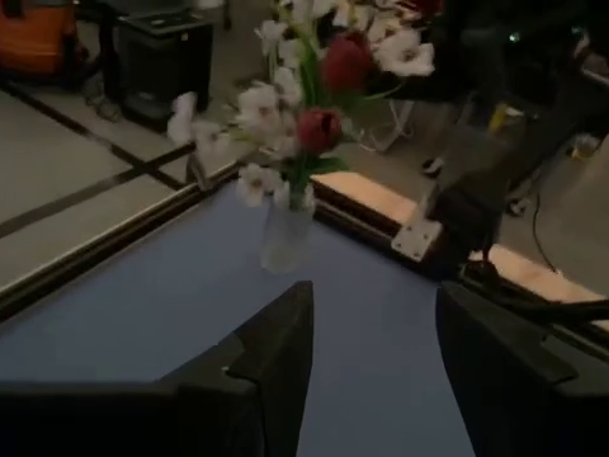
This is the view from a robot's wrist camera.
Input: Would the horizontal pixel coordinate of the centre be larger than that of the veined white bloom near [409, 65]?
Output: No.
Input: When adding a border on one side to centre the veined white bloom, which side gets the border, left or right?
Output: Right.
